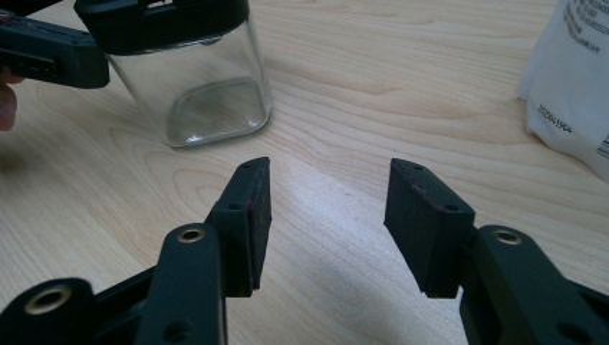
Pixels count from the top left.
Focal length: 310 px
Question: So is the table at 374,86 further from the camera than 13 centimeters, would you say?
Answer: yes

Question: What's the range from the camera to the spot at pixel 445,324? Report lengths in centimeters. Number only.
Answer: 11.3

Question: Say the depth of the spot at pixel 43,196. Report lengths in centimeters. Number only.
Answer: 18.3

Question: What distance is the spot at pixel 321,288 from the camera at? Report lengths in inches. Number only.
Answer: 5.0

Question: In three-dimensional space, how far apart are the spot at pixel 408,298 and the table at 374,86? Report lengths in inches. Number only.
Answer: 5.4

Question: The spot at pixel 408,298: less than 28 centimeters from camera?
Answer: yes

